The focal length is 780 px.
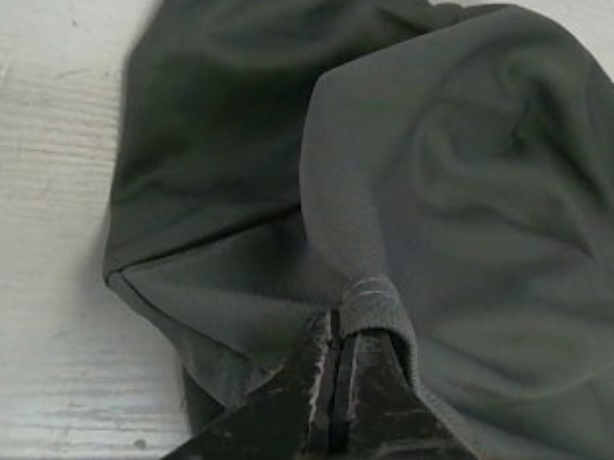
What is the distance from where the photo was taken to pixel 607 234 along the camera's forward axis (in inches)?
12.78

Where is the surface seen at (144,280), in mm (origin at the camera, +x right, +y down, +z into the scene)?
(-51, 16, 250)

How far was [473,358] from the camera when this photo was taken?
0.281m

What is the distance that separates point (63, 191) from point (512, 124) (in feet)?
0.559

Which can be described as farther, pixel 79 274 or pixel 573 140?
pixel 573 140

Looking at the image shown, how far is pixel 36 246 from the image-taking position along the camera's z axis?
254 millimetres

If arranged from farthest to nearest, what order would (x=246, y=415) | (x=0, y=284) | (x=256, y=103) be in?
(x=256, y=103)
(x=0, y=284)
(x=246, y=415)

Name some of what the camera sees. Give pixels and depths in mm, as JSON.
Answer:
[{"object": "t-shirt", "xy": [491, 221], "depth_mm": 296}]

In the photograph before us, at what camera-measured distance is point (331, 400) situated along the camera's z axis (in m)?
0.100

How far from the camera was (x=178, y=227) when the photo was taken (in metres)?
0.259

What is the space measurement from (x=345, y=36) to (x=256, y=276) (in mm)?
94

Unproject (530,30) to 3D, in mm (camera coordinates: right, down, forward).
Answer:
(88, -79, 299)

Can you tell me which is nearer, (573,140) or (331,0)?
(331,0)

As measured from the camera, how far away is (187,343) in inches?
9.90

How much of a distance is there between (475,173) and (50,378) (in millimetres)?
167

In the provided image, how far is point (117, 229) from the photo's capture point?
0.840ft

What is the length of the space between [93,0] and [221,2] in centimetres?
4.1

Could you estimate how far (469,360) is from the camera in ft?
0.917
